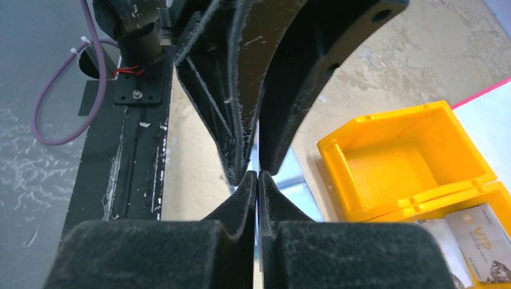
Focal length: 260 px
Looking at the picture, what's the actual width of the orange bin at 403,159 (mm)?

approx. 118 mm

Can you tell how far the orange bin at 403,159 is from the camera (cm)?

approx. 39.8 cm

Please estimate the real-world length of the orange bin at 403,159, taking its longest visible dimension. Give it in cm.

approx. 18.0 cm

